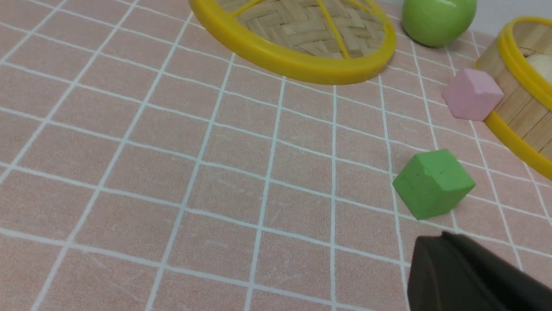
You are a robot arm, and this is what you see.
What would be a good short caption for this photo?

Colourful blocks and woven baskets on tiles

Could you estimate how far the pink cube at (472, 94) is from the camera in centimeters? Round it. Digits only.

38

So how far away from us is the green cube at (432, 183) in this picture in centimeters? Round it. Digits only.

27

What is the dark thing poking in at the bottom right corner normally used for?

Gripping and picking up objects

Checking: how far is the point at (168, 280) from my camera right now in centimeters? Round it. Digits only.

20

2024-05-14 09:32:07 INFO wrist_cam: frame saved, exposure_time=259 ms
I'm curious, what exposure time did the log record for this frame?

The log recorded an exposure time of 259 ms.

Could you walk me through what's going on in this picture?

A tiled surface with pale grout lines fills most of the view, with a green block and a pink block resting on the right side. Along the top are a woven, yellow-rimmed item and a round green object, with another yellow-rimmed container at the right edge. A dark gripper part pokes in from the bottom right corner.

